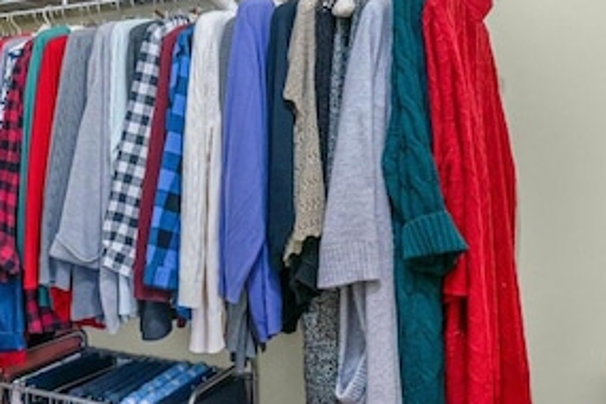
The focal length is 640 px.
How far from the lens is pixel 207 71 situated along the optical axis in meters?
1.36

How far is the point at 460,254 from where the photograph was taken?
3.97 ft

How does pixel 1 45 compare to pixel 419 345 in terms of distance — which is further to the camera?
pixel 1 45

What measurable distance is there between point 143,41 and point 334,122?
494 mm

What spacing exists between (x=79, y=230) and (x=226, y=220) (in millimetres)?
351

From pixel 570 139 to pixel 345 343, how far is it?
742 millimetres

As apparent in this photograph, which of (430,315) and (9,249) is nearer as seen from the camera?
(430,315)

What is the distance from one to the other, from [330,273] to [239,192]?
0.24 metres

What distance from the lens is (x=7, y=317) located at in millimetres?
1565

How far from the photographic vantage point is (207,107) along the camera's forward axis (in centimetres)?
136

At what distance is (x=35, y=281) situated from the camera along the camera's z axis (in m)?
1.47

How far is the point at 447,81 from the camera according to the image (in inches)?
48.9

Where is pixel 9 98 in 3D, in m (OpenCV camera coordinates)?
(-0.74, -0.26, 1.53)

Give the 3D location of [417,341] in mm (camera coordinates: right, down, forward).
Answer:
(200, 254, 1219)

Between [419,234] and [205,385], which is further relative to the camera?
[205,385]

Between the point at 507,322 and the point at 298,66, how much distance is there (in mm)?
634

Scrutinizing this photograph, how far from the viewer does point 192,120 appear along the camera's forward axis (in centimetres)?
135

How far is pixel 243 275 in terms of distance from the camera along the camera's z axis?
1259mm

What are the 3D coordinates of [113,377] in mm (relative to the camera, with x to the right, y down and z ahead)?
(-545, 503, 1777)

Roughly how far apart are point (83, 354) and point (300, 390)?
2.36 ft

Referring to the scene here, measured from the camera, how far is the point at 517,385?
1296 mm
